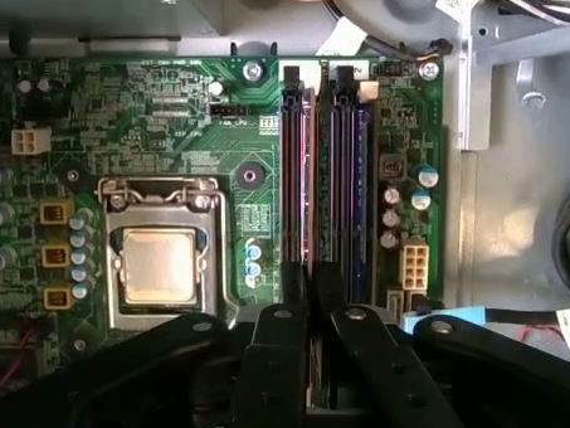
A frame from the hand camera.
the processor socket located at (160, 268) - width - 31 mm
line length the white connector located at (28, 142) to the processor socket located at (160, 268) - 74 mm
